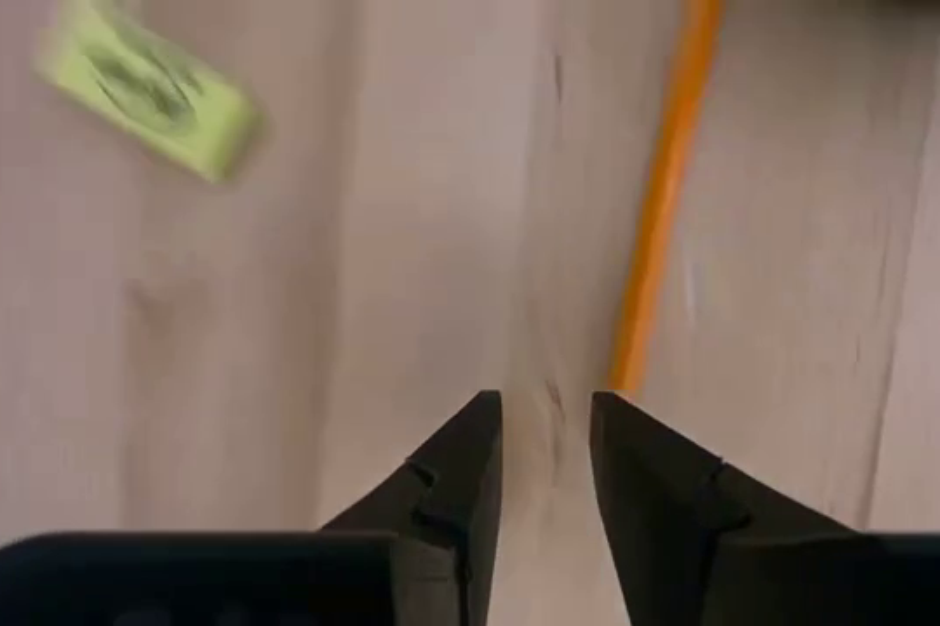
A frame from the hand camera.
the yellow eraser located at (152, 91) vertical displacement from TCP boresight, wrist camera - 5.9 centimetres up.
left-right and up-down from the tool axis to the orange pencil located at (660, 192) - 2.6 centimetres to the right, 3.7 centimetres up.
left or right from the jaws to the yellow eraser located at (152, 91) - Left.
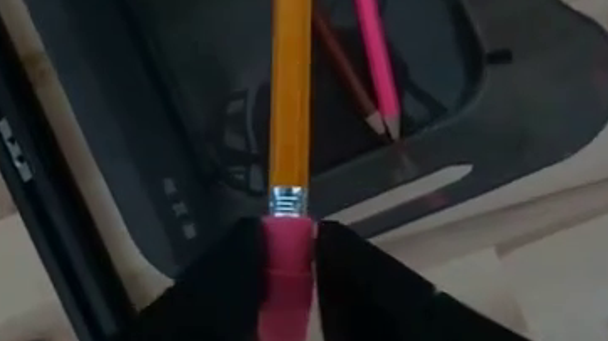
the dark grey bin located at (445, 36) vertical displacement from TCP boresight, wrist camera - 2.7 centimetres up.
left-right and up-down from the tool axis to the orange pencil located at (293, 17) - 0.1 centimetres to the left, 4.5 centimetres up.
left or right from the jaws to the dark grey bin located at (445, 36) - Right.
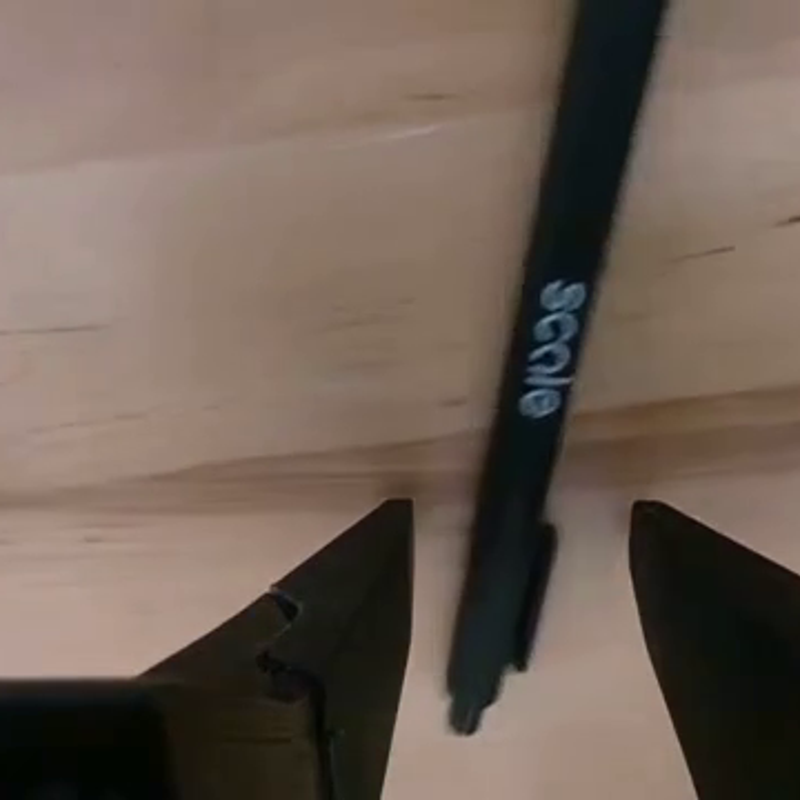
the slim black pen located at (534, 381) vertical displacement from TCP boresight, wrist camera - 2.5 centimetres up.
